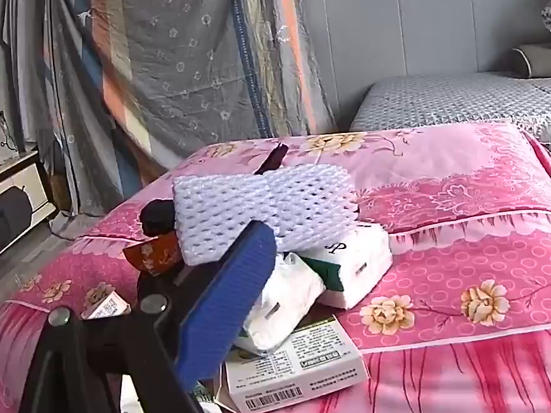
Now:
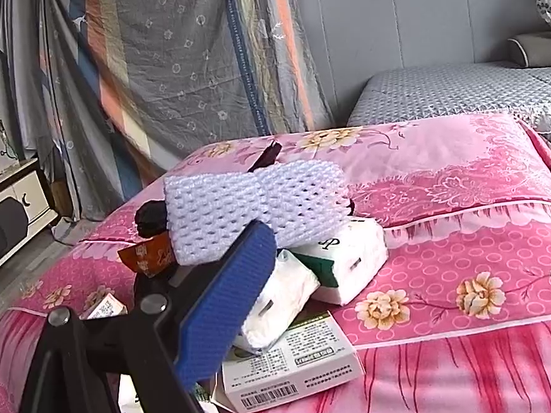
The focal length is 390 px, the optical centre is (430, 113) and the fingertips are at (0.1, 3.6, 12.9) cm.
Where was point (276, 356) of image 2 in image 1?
[282, 358]
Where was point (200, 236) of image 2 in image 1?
[208, 237]
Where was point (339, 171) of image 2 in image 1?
[347, 176]
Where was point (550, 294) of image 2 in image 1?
out of view
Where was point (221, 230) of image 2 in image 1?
[230, 231]
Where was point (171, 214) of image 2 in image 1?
[180, 214]
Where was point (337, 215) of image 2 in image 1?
[345, 220]
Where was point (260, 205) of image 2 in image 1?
[270, 207]
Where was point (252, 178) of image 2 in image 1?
[262, 181]
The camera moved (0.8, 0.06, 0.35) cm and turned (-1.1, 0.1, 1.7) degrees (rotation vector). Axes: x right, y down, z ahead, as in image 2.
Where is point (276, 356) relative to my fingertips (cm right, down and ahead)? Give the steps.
In image 1: (282, 358)
Lens distortion: too large to triangulate
Depth ≈ 21.0 cm
Right of the camera ≈ -10.4 cm
Down from the camera ≈ 16.4 cm
Offset = (right, down, depth) - fingertips = (-10.4, 16.4, 21.0) - (0.1, 3.6, 12.9) = (-10.5, 12.8, 8.1) cm
Between the fingers? no
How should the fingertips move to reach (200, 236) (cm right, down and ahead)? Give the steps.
In image 1: (208, 237)
Lens distortion: too large to triangulate
Depth ≈ 21.3 cm
Right of the camera ≈ -15.1 cm
Down from the camera ≈ 8.1 cm
Offset = (right, down, depth) - fingertips = (-15.1, 8.1, 21.3) - (0.1, 3.6, 12.9) = (-15.2, 4.5, 8.4) cm
Between the fingers? no
